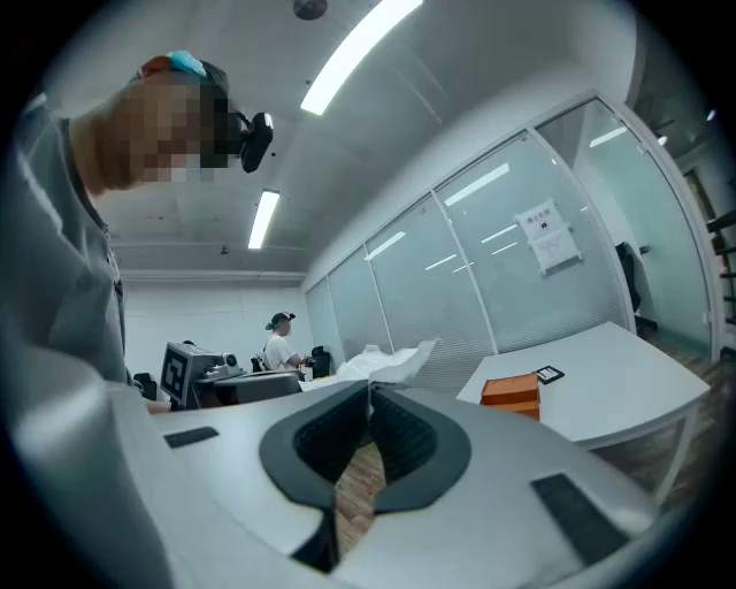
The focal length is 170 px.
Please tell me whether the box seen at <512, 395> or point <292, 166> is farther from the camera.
point <292, 166>
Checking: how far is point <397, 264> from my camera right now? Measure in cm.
roughly 195.5 cm
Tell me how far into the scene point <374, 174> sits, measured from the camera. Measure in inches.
roughly 83.8 in
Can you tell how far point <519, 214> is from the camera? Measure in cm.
roughly 103.2 cm
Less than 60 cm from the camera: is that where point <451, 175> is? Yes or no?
no
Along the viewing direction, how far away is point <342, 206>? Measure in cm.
roughly 268.1 cm
